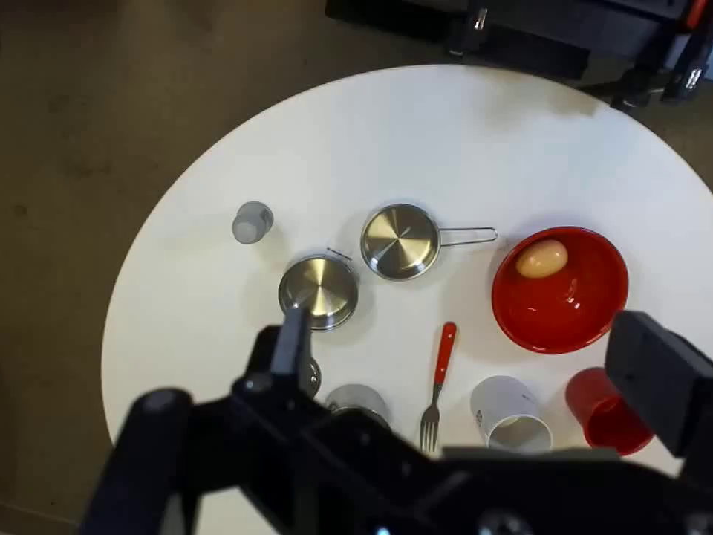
Q1. Please report the distance between the lens and the point at [458, 77].
A: 65.1 centimetres
B: 224.9 centimetres
C: 418.2 centimetres
D: 121.0 centimetres
A1. A

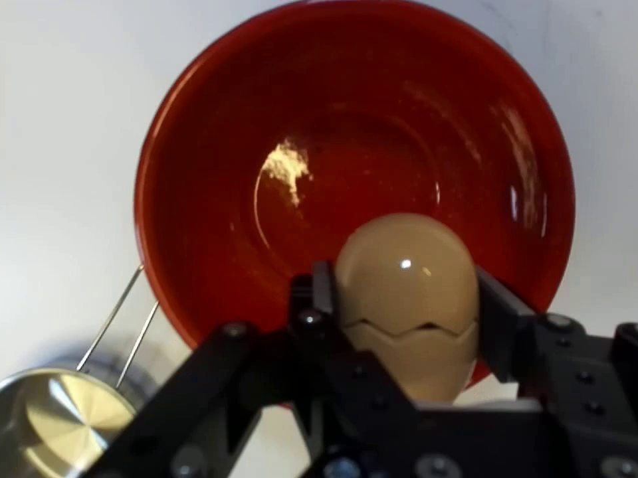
Q2. Please report the distance between the lens and the point at [102, 159].
A: 35.0 centimetres
B: 24.7 centimetres
A2. B

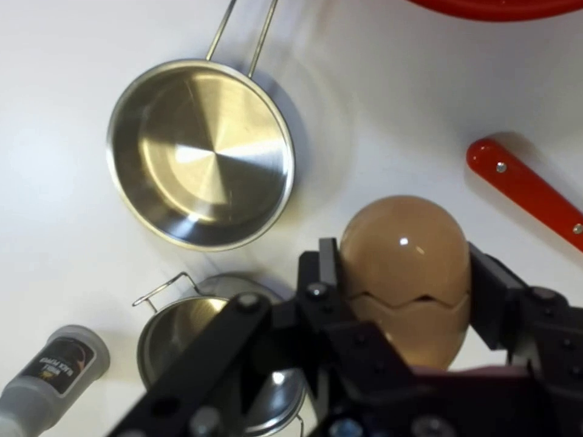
Q3. Please report the distance between the lens and the point at [378, 39].
A: 10.4 centimetres
B: 22.4 centimetres
A3. B

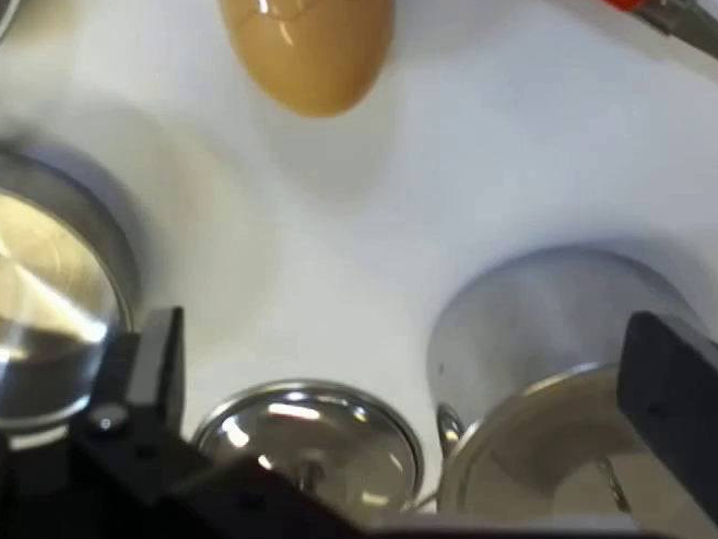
Q4. Please report the distance between the lens and the point at [207, 413].
A: 32.3 centimetres
B: 47.7 centimetres
A4. A

